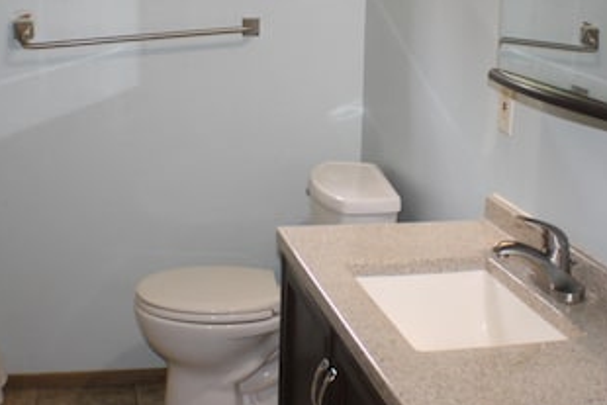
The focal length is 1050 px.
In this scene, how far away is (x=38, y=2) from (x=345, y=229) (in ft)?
5.02

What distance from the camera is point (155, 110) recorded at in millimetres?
3443

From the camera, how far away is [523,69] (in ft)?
6.67

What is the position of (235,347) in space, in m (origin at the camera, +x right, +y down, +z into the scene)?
(-0.19, 0.41, 3.02)

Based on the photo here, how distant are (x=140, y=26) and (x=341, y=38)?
66 cm

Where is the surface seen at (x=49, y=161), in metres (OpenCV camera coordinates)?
(-0.81, -0.13, 3.43)

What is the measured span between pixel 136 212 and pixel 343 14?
95 centimetres

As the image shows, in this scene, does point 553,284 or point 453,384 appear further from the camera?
point 553,284

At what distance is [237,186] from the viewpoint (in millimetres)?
3564

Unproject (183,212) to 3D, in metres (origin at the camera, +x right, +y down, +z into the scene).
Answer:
(-0.40, 0.03, 3.55)

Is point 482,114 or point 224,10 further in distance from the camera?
point 224,10

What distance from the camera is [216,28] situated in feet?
11.2

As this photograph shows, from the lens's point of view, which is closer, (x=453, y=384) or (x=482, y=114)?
(x=453, y=384)

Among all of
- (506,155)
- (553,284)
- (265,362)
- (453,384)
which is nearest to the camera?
(453,384)

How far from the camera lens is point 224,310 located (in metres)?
2.97

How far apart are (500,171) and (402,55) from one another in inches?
31.6

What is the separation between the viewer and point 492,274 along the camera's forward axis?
6.85 feet

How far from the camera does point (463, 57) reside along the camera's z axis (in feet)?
8.43

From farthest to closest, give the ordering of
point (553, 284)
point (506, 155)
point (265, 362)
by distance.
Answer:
1. point (265, 362)
2. point (506, 155)
3. point (553, 284)

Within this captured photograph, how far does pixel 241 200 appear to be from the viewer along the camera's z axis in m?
3.58

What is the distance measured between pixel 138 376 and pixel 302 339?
5.46ft

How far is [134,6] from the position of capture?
335 cm

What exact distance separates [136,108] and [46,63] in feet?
1.02
